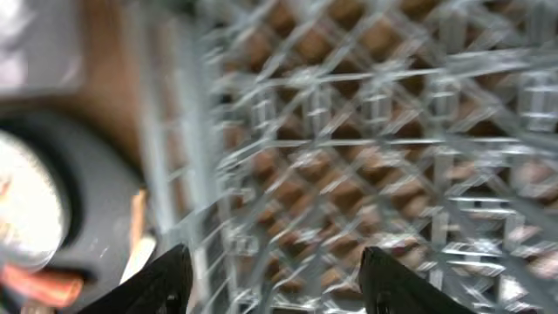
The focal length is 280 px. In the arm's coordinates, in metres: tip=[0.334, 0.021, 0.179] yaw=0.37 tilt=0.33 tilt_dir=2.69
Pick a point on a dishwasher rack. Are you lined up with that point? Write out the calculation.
Dishwasher rack: at (350, 117)
Going straight down, the gripper lands at: (320, 158)
Offset right in the picture ≈ 0.025 m
Offset up in the picture ≈ 0.039 m
Picture right, in the arm's axes = (cos(yaw), sin(yaw)) = (cos(0.37), sin(0.37)) = (0.932, 0.362)
Picture up, in the arm's axes = (-sin(yaw), cos(yaw)) = (-0.362, 0.932)
Move = offset right × picture right + offset up × picture up = 0.025 × (0.932, 0.362) + 0.039 × (-0.362, 0.932) = (0.009, 0.045) m
New position = tip + move = (0.334, 0.021) + (0.009, 0.045) = (0.343, 0.066) m
Length of the move = √(0.009² + 0.045²) = 0.046 m
Lined up (within 0.02 m)? 0.046 ≥ 0.02, so no
